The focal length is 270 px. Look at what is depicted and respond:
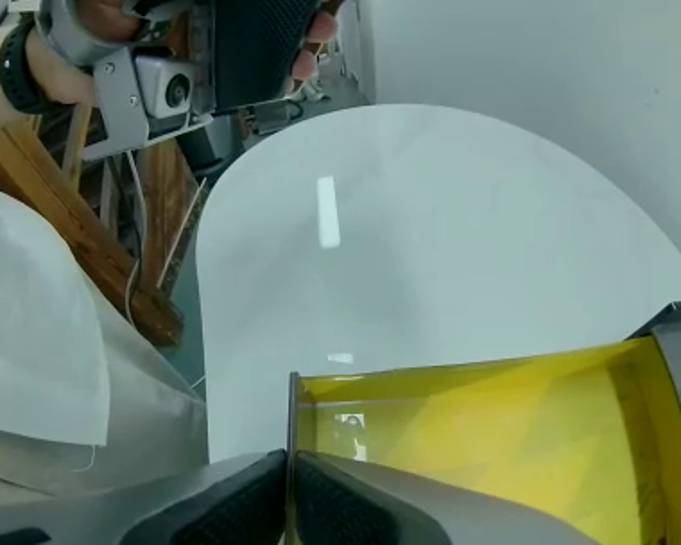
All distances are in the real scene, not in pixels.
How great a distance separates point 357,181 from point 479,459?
0.280 meters

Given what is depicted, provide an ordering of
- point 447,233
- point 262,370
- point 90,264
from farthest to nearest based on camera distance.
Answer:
point 90,264 > point 447,233 > point 262,370

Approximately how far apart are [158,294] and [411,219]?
105.1 cm

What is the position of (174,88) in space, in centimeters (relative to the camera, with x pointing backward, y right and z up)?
(-12.0, -8.4, 10.4)

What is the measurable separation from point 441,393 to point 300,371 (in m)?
0.092

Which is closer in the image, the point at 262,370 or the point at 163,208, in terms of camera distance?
the point at 262,370

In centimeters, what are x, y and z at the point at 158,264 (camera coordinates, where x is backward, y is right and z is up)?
(-105.1, -80.4, 6.2)

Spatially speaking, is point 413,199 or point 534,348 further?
point 413,199

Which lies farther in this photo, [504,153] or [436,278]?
[504,153]

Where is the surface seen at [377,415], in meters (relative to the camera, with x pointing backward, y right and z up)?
(-0.142, 0.023, -0.081)

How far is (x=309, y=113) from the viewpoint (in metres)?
2.442

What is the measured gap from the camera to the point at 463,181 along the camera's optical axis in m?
0.301

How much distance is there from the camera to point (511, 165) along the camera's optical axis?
1.071 ft

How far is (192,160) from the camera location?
1.591 m

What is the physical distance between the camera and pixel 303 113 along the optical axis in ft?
8.024

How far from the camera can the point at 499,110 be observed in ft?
2.238

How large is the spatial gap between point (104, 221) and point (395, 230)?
3.206 feet

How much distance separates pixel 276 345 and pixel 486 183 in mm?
287

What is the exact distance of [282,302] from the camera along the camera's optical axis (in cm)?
20.9

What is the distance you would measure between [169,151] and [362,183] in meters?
1.534

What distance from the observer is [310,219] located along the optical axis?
0.883ft

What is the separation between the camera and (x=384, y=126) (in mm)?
397

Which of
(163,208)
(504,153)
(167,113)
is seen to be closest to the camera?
(167,113)
